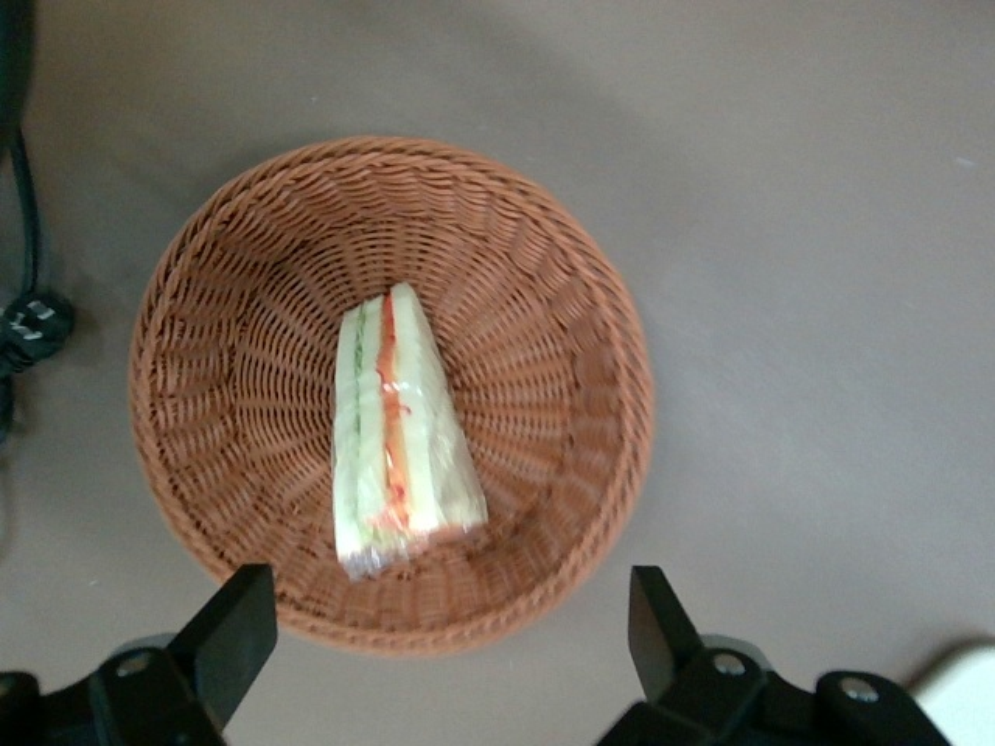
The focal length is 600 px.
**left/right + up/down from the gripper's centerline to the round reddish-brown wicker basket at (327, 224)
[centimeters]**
9 centimeters to the left, then 11 centimeters up

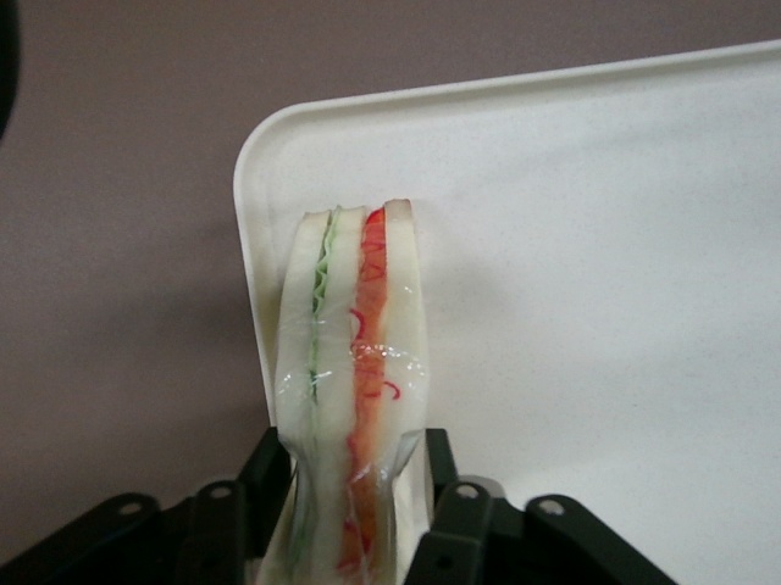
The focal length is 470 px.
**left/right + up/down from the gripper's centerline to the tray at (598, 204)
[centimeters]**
10 centimeters to the right, then 9 centimeters up

